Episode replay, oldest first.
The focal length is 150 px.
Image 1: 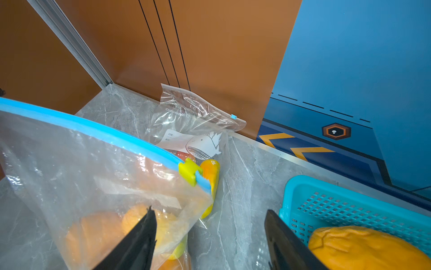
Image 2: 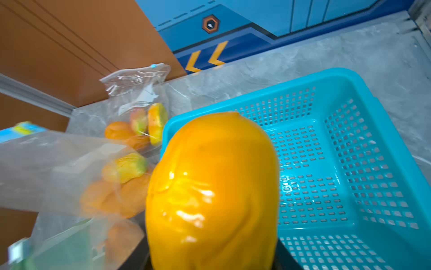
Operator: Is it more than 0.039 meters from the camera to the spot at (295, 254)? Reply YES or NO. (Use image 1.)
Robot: YES
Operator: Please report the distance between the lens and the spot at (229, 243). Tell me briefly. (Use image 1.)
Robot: Estimated at 0.302 meters.
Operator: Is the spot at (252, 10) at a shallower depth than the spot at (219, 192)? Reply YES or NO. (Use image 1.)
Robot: YES
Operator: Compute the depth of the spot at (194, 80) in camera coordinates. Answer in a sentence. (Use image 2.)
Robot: It's about 0.481 meters away.
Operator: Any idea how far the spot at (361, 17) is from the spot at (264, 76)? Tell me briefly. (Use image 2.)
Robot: Just about 0.252 meters.
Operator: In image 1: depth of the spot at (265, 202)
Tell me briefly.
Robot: 0.336 meters, roughly.
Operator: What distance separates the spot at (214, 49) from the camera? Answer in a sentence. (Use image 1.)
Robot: The depth is 0.280 meters.
